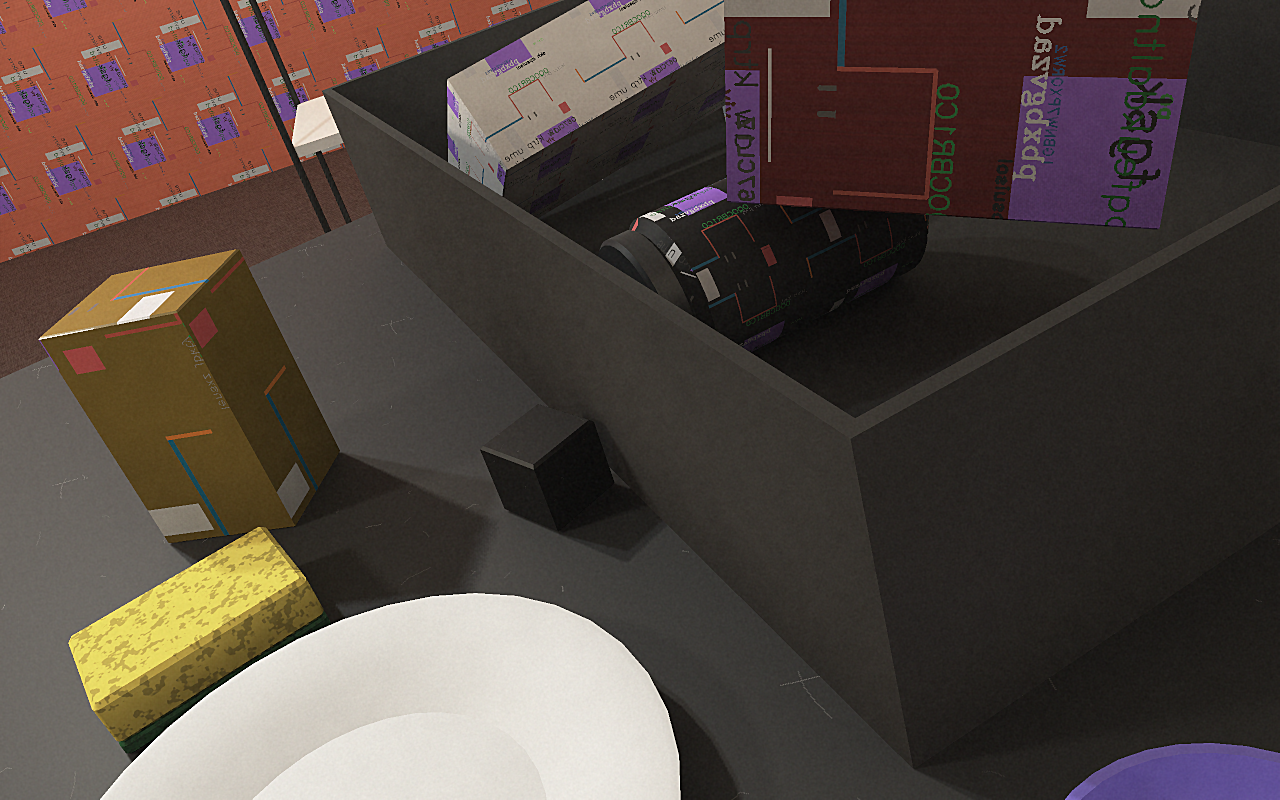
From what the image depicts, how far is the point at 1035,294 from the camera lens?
1.651 feet

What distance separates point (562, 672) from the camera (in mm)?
362

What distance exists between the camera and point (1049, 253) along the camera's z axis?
53.2 centimetres

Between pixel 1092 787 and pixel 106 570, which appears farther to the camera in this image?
pixel 106 570

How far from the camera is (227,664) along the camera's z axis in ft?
1.359

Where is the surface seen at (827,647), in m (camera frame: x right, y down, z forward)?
(0.058, 0.076, 0.329)

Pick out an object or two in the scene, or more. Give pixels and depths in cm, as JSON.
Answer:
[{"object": "box", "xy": [585, 96], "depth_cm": 60.4}, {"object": "cube", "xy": [548, 466], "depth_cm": 43.7}]

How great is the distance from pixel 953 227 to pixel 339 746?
40.7 centimetres

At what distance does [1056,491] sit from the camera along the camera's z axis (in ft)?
0.959

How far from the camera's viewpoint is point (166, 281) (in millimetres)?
481

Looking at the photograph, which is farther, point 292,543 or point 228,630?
point 292,543

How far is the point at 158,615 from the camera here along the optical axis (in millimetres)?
427

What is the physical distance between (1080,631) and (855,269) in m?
0.223

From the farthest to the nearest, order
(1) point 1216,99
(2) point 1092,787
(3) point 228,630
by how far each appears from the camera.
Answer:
(1) point 1216,99
(3) point 228,630
(2) point 1092,787

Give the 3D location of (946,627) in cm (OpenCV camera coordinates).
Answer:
(8.4, 6.2, 29.3)

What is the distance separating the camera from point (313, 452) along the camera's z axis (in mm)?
530

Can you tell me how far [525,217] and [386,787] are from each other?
21.7 centimetres

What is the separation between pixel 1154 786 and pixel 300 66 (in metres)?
3.861
